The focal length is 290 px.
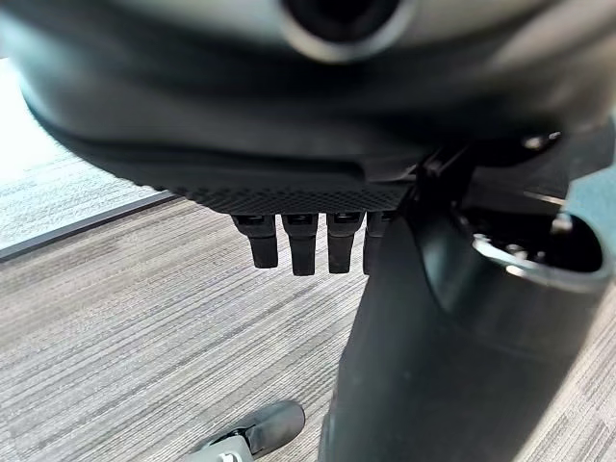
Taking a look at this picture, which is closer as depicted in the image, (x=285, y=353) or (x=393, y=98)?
(x=393, y=98)

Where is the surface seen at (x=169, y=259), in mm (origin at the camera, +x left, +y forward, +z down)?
(291, 561, 32)

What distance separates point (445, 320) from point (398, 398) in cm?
2.7

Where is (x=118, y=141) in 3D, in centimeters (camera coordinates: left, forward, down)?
(3.8, 5.5, -1.9)

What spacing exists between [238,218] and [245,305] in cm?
48.1

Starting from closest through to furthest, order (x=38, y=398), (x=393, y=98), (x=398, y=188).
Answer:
(x=393, y=98) < (x=398, y=188) < (x=38, y=398)

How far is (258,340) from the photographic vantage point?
54.2cm

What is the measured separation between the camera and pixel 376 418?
82 millimetres

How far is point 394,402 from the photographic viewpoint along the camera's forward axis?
0.076 meters

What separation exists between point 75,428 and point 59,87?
1.964 feet

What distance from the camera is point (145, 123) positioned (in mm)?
52

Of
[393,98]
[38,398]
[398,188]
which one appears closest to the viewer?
[393,98]

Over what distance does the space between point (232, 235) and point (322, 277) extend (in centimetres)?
20.9

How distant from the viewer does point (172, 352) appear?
0.503 m

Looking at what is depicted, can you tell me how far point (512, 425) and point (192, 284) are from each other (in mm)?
567

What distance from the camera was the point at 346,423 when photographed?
0.314 ft

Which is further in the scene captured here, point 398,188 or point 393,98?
point 398,188

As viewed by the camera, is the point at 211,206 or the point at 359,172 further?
the point at 211,206

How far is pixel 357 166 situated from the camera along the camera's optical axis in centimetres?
6.2

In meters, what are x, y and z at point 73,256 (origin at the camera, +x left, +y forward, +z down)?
(0.447, 0.526, 0.025)

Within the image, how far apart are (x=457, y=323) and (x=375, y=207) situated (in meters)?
0.037

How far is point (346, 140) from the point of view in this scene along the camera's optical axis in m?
0.056

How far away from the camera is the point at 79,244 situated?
1.761 feet
